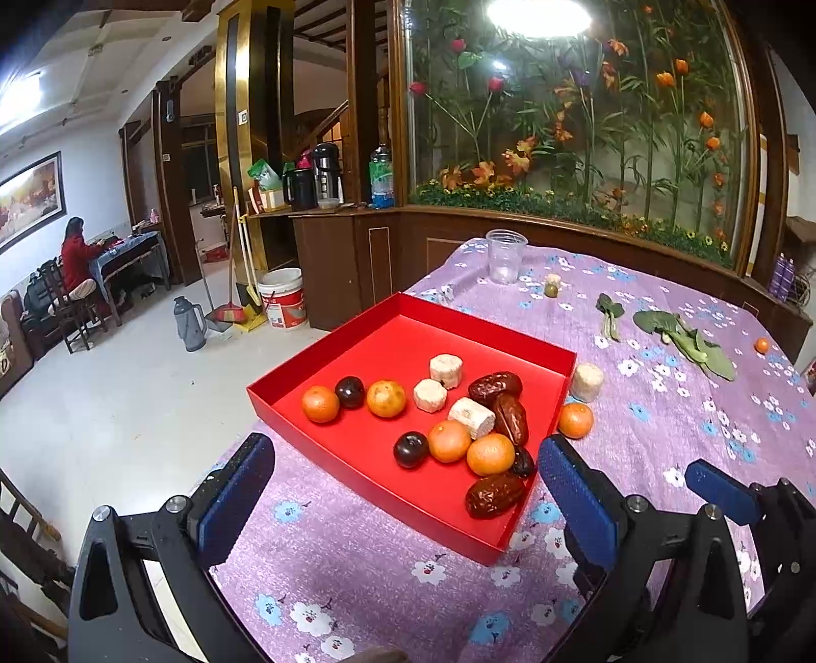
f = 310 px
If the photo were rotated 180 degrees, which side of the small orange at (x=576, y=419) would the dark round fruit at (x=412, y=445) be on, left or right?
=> right
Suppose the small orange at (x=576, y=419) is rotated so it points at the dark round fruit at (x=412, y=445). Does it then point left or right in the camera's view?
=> left
